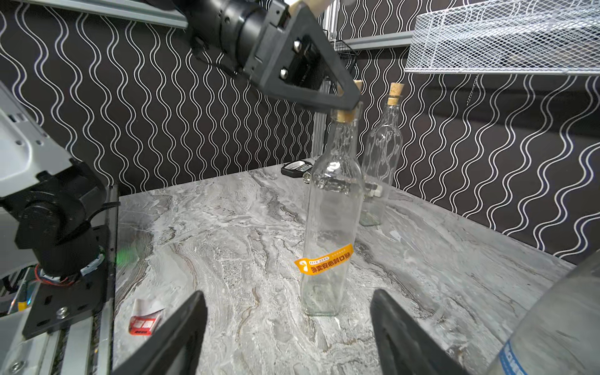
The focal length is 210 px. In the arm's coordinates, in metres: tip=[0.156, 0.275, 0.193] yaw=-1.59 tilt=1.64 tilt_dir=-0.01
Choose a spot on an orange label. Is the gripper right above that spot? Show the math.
Orange label: pixel (324, 260)
Going straight down, the gripper lands: below the picture
Gap right in the picture ≈ 0.038 m
Gap up in the picture ≈ 0.111 m
Picture right, in the arm's axes = (cos(yaw), sin(yaw)) = (cos(-1.59), sin(-1.59)) = (-0.019, -1.000)
Picture up, in the arm's axes = (-sin(yaw), cos(yaw)) = (1.000, -0.019)
Move = gap right × picture right + gap up × picture up = 0.038 × (-0.019, -1.000) + 0.111 × (1.000, -0.019) = (0.110, -0.040) m
Goal = tip + move = (0.156, 0.275) + (0.110, -0.040) = (0.266, 0.235) m
Length of the move = √(0.110² + (-0.040)²) = 0.117 m
Lined up (within 0.02 m)? 0.117 ≥ 0.02, so no
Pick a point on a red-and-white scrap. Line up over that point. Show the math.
Red-and-white scrap: pixel (145, 319)
Going straight down, the gripper lands: below the picture
Gap right in the picture ≈ -0.179 m
Gap up in the picture ≈ 0.115 m
Picture right, in the arm's axes = (cos(yaw), sin(yaw)) = (cos(-1.59), sin(-1.59)) = (-0.019, -1.000)
Picture up, in the arm's axes = (-sin(yaw), cos(yaw)) = (1.000, -0.019)
Move = gap right × picture right + gap up × picture up = -0.179 × (-0.019, -1.000) + 0.115 × (1.000, -0.019) = (0.118, 0.177) m
Goal = tip + move = (0.156, 0.275) + (0.118, 0.177) = (0.274, 0.452) m
Length of the move = √(0.118² + 0.177²) = 0.213 m
Lined up before moving (within 0.02 m)? 0.213 ≥ 0.02, so no
